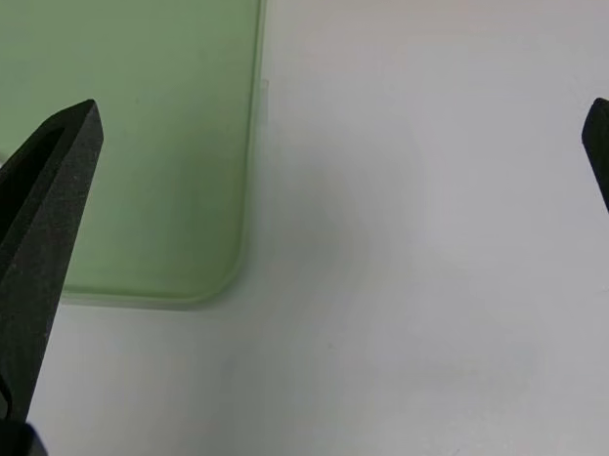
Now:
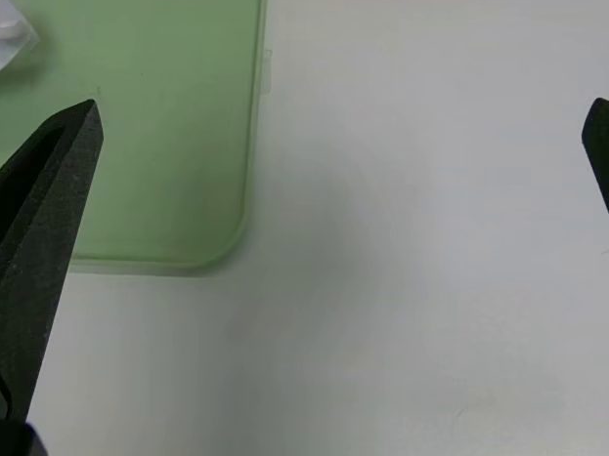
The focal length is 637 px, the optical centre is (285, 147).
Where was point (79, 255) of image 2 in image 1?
[77, 286]
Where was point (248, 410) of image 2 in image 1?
[246, 446]
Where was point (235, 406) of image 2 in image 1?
[233, 442]
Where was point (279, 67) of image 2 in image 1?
[277, 97]
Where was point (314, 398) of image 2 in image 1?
[311, 435]
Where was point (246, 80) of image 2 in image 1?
[244, 110]
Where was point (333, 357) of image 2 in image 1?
[331, 394]
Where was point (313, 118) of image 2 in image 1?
[311, 150]
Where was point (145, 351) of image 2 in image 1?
[143, 384]
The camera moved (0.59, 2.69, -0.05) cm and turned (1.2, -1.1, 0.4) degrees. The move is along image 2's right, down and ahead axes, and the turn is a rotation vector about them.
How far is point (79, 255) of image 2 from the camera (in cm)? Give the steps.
In image 1: (77, 286)
Lens distortion: small
Without the rotation = (77, 286) rotated by (-1.2, 1.1, -0.4) degrees = (91, 301)
Shift in y = 301 − 255 = 46 px
Pixels from centre = 301 − 147 = 154 px
Depth = (focal length × move down − pixels from centre × move ahead) / shift = (637 × 2.69 − 154 × (-0.05)) / 46 = (1713.53 − (-7.7)) / 46 = 1721.23 / 46 = 37.4 cm
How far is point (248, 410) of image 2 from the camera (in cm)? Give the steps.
In image 1: (246, 446)
Lens distortion: small
Without the rotation = (246, 446) rotated by (-1.2, 1.1, -0.4) degrees = (260, 462)
Shift in y = 462 − 410 = 52 px
Pixels from centre = 462 − 147 = 315 px
Depth = (focal length × move down − pixels from centre × move ahead) / shift = (637 × 2.69 − 315 × (-0.05)) / 52 = (1713.53 − (-15.75)) / 52 = 1729.28 / 52 = 33.3 cm
